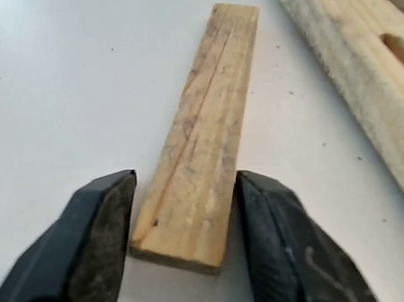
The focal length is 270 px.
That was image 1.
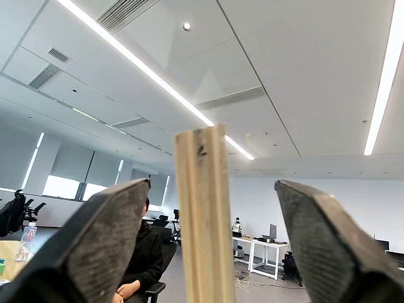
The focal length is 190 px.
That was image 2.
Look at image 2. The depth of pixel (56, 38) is 74.8 in.
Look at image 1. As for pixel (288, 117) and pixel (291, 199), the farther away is pixel (288, 117).
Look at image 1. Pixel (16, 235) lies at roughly 3.4 in from the camera.
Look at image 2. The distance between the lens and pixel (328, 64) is 64.9 in.
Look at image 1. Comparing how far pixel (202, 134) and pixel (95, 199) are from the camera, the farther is pixel (202, 134).
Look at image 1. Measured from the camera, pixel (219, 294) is 3.3 in away.
